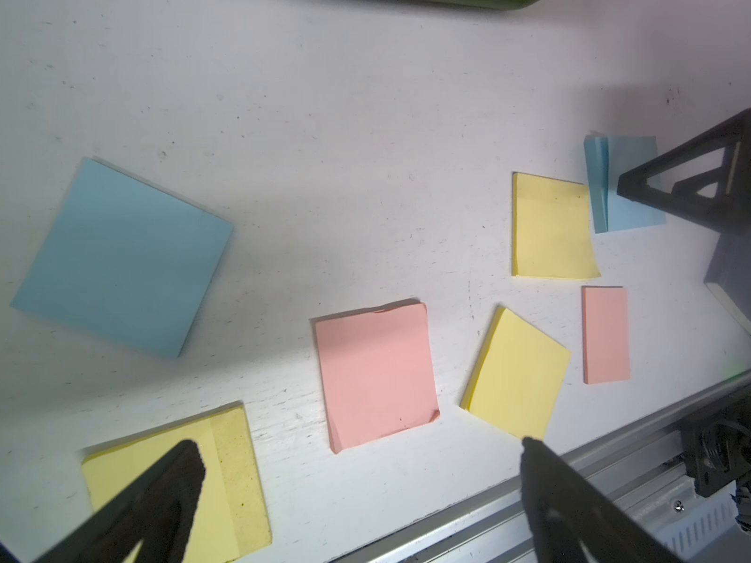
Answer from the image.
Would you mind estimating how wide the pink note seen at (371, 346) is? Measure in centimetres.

7.6 cm.

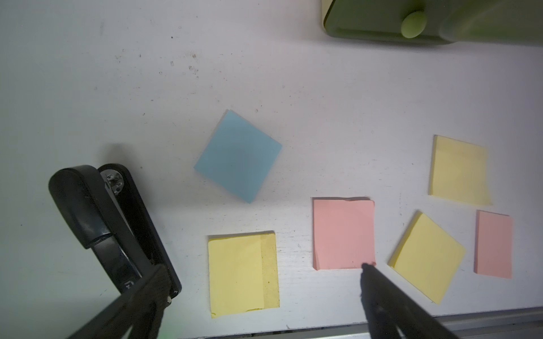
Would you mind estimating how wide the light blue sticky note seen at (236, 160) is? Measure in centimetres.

7.7 cm.

